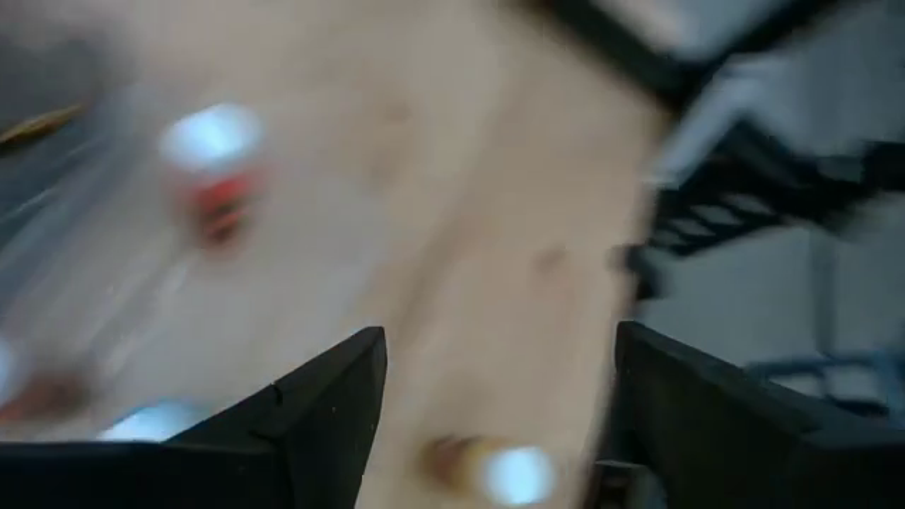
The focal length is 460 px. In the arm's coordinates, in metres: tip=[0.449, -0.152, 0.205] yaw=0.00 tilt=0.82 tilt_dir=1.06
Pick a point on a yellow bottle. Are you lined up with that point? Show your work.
Yellow bottle: at (487, 467)
Spot straight below the gripper: (321, 388)
Offset right in the image ≈ 0.075 m
Offset up in the image ≈ -0.042 m
Image right, in the arm's axes = (cos(yaw), sin(yaw)) = (cos(0.00), sin(0.00)) = (1.000, 0.000)
Image up, in the arm's axes = (-sin(yaw), cos(yaw)) = (0.000, 1.000)
Move = offset right * image right + offset up * image up = 0.075 * (1.000, 0.000) + (-0.042) * (0.000, 1.000) = (0.075, -0.042) m
Target = tip + move = (0.449, -0.152) + (0.075, -0.042) = (0.524, -0.194) m
Distance to move = sqrt(0.075^2 + (-0.042)^2) = 0.086 m
Lined up (within 0.02 m)? 0.086 >= 0.02, so no
